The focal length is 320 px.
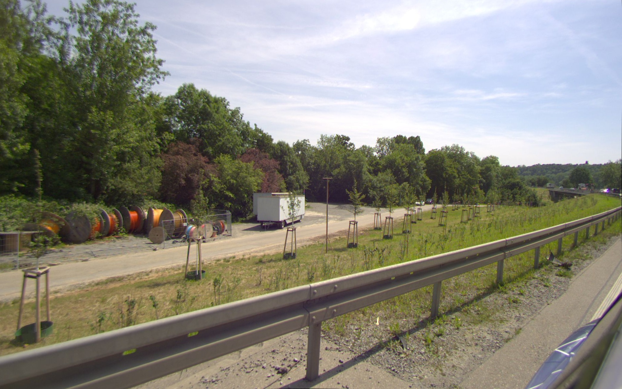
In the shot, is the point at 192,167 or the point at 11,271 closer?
the point at 11,271

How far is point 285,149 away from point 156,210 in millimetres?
37992

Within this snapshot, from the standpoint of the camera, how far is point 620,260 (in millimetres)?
7155

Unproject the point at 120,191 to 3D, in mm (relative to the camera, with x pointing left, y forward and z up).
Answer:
(17510, 30124, -32)

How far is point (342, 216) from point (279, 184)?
14974 millimetres

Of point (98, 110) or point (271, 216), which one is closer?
point (98, 110)

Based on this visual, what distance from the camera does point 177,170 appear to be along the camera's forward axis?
35.0 metres

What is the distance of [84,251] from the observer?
20.7 metres

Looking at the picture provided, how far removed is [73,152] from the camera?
26455 mm

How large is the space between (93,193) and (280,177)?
97.4 feet

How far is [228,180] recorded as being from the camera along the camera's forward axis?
1562 inches

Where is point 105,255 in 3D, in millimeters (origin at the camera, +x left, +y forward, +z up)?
(12379, 19814, -3854)

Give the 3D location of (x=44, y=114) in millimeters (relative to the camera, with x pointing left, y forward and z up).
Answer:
(26148, 32080, 7340)

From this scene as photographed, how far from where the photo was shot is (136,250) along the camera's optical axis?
68.9ft

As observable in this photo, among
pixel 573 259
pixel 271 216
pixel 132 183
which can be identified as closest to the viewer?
pixel 573 259

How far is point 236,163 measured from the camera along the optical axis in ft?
136

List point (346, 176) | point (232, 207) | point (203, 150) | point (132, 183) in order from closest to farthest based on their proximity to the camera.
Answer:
point (132, 183) < point (232, 207) < point (203, 150) < point (346, 176)

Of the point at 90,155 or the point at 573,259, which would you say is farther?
the point at 90,155

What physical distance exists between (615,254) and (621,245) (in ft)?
6.17

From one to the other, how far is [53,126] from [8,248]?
507 inches

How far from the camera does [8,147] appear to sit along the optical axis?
23.0 metres

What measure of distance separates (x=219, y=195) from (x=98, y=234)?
15325 mm

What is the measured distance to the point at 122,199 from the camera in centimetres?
2941
